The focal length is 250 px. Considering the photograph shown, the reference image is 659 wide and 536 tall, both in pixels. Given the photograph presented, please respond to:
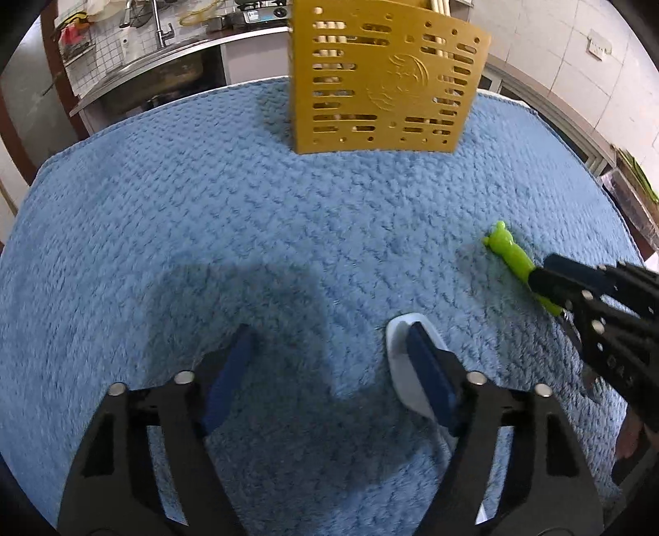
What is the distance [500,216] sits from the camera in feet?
0.565

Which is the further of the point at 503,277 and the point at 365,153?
the point at 365,153

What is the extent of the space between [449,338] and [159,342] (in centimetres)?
16.0

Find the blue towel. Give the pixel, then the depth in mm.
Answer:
(205, 215), 158 mm

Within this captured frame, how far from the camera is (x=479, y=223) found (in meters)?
0.166

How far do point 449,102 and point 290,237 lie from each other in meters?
0.172

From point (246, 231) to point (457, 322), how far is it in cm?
13.6

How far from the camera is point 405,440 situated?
0.097 metres

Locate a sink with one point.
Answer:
(156, 62)

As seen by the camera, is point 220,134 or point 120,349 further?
point 220,134

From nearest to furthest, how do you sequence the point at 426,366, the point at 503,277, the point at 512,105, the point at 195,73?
1. the point at 426,366
2. the point at 503,277
3. the point at 512,105
4. the point at 195,73

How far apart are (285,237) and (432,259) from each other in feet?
0.297

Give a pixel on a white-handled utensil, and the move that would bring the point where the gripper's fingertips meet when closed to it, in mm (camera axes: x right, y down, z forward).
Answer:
[406, 371], offset (38, 18, -19)

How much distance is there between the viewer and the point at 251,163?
0.186m

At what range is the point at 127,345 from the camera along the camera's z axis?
4.31 inches

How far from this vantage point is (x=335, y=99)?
0.156 metres

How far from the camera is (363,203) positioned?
168mm

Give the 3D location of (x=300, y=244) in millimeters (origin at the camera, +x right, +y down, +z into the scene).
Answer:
(-17, -11, 149)

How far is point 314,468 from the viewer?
0.291 feet

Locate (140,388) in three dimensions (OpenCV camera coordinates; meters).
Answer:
(-0.104, 0.069, 0.098)

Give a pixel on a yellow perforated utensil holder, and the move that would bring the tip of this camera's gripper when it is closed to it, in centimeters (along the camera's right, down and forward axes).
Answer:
(382, 83), offset (3.9, -16.4, 1.6)
